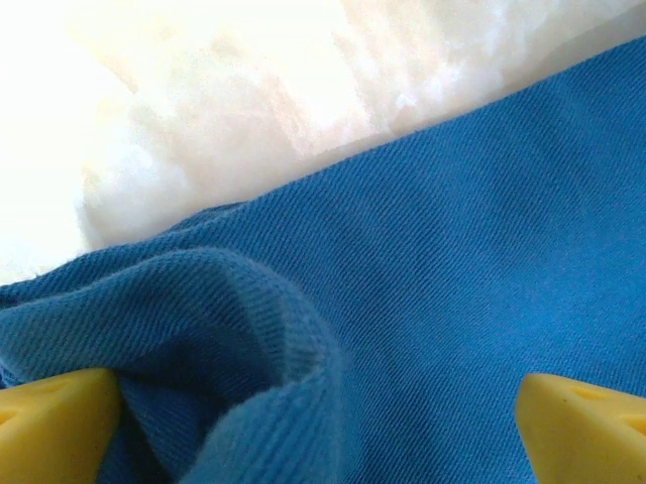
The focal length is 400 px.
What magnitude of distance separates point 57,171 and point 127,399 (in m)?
0.066

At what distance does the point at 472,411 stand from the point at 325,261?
0.070 metres

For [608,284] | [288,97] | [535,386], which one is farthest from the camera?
[608,284]

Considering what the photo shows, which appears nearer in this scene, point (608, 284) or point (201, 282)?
point (201, 282)

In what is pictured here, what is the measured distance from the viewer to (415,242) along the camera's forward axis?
0.416 feet

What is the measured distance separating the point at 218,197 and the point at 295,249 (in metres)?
0.029

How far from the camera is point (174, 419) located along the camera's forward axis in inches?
3.84

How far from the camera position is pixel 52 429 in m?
0.072

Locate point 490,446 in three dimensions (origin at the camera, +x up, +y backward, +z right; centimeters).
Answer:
(-6.6, -12.9, 5.7)

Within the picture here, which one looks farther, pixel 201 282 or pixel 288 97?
pixel 288 97

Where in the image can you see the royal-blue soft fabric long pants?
(454, 252)

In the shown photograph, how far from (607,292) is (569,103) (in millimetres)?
70

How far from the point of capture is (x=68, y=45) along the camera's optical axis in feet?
0.345

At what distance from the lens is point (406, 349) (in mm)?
127

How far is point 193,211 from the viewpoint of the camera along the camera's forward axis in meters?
0.122

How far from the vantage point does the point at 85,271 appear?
10.4cm

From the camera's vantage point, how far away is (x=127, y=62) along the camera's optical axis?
0.357ft

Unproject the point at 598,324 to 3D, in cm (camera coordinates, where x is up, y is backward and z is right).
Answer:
(-2.9, -14.5, 10.4)
